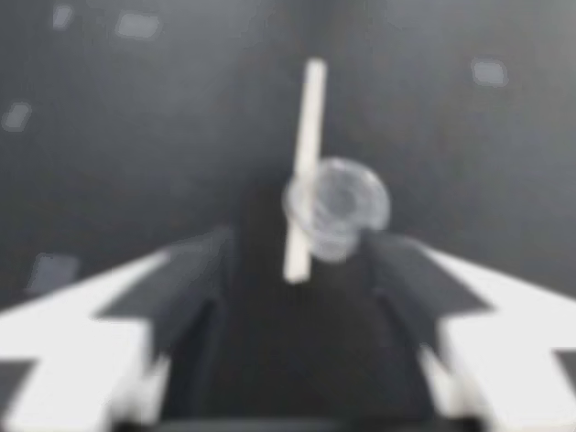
Quick sanity check: the surface at (244, 241) more than 370mm out from the camera?
Answer:
Nope
The surface at (233, 18) farther than the surface at (301, 242) by? [millimeters]
Answer:
About 78mm
How far does the surface at (293, 119) lie from the point of view of this shot? [millimeters]
Answer:
About 325mm
Let me know whether the surface at (434, 154) is farther from the camera than 650mm.
Answer:
Nope
